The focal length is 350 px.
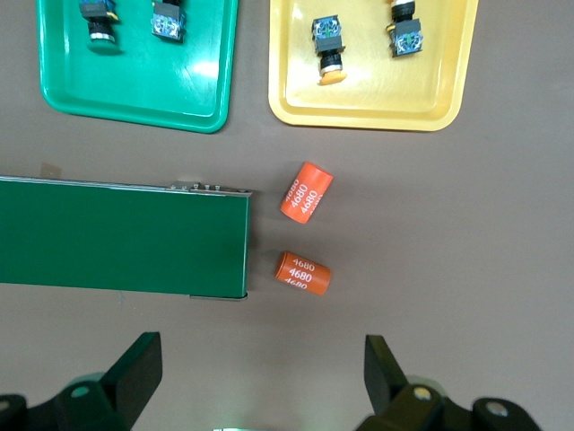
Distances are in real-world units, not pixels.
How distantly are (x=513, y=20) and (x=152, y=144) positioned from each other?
534 mm

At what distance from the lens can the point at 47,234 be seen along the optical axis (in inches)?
18.55

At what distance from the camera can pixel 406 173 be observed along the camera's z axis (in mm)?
526

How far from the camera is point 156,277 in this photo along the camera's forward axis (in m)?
0.491

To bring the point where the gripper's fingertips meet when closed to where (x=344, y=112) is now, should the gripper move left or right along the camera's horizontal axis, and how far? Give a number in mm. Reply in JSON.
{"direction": "right", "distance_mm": 90}

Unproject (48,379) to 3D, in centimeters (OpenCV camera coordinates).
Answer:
(-43.4, 29.3, 62.0)

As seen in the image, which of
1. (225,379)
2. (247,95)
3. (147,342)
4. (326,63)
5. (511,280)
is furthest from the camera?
(225,379)

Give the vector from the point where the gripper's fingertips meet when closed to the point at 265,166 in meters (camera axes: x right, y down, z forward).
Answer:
(-0.024, -0.135, 0.357)

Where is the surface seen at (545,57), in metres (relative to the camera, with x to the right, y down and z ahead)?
(0.360, -0.225, 0.483)

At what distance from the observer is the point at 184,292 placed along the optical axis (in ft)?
1.635

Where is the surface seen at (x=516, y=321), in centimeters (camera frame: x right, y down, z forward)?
(39.4, 18.2, 59.7)

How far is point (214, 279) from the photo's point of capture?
1.625ft

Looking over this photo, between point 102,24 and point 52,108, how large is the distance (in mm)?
144

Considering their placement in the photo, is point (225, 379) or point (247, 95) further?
point (225, 379)

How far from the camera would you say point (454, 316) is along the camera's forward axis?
59.3 centimetres

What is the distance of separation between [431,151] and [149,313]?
52.6 centimetres

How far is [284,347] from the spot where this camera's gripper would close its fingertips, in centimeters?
47.4

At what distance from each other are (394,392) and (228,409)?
627mm

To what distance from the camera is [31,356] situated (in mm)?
606

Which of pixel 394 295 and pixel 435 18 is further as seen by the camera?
pixel 394 295

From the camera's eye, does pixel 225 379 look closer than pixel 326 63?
No

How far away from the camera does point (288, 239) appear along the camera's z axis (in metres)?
0.553

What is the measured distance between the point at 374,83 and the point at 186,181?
12.22 inches

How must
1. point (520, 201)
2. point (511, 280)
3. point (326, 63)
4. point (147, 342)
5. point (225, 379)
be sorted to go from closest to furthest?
point (147, 342), point (326, 63), point (520, 201), point (511, 280), point (225, 379)

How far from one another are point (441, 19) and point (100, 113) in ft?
1.592

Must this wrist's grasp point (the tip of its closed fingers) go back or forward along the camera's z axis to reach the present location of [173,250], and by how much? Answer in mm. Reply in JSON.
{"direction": "forward", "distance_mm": 317}

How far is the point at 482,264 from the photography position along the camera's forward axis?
1.860ft
